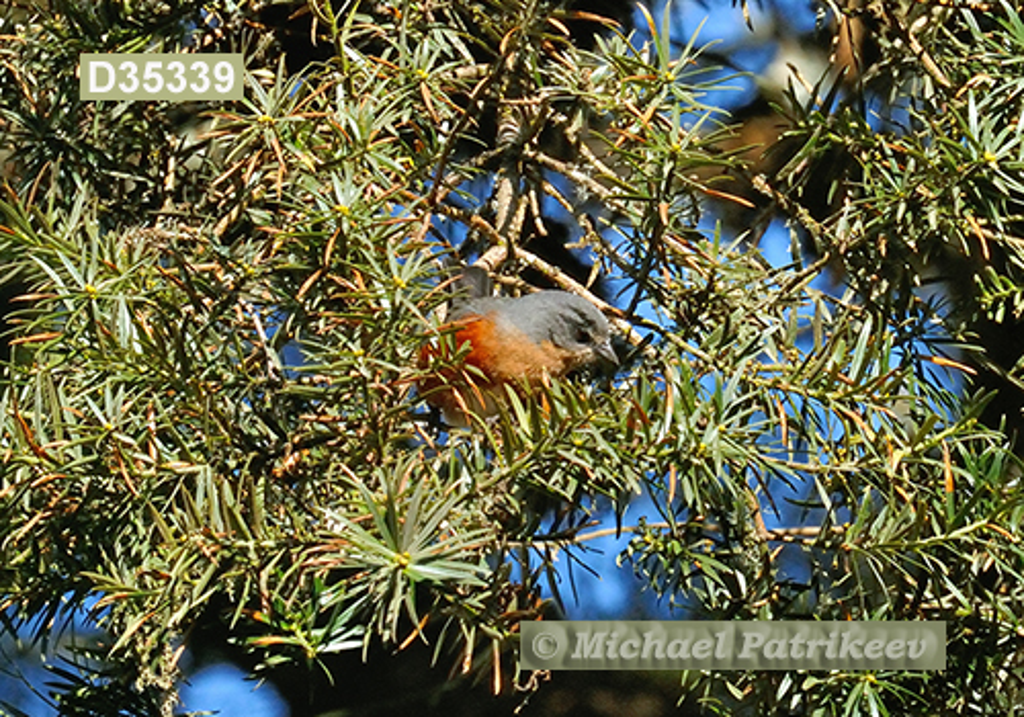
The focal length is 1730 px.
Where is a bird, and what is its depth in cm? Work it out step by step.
Location: (510, 347)
Opposite edges: (420, 382), (603, 316)
Apparent size = √((603 − 420)² + (382 − 316)²) = 195 px
Physical size ≈ 7.0 cm
Distance from the camera = focal length × physical size / apparent size = 1730 × 7.0 / 195 = 62.1 cm
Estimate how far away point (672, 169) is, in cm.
51.7
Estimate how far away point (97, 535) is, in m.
0.51
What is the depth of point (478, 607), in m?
0.50
